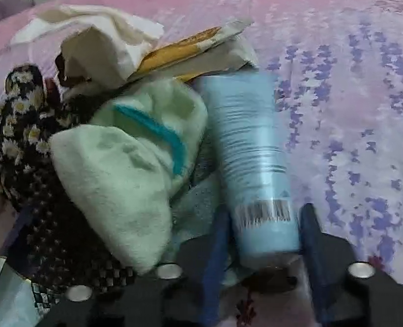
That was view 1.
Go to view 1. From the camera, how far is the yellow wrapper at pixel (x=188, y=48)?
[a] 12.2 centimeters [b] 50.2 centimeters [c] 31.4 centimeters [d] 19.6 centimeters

[d]

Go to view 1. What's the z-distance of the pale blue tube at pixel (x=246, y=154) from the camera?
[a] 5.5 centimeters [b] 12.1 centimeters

[b]

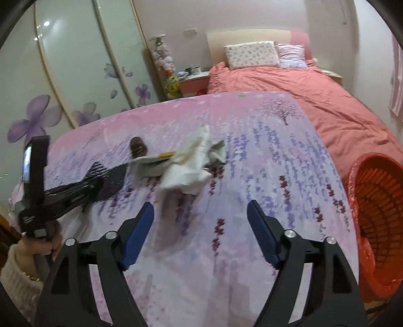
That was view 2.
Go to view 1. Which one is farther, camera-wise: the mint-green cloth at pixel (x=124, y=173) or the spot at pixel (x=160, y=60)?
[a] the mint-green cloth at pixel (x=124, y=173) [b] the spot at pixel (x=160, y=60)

[b]

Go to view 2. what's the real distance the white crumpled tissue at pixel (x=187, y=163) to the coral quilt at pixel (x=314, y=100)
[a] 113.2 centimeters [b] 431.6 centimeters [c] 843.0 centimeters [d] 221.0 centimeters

[a]

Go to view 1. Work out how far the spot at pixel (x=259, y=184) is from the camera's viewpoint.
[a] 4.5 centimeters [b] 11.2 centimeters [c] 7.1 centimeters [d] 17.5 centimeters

[b]

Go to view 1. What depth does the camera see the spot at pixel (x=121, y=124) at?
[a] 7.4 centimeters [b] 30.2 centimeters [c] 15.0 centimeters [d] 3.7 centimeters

[c]

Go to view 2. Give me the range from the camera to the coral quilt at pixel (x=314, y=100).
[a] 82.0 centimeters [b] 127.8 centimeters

[a]

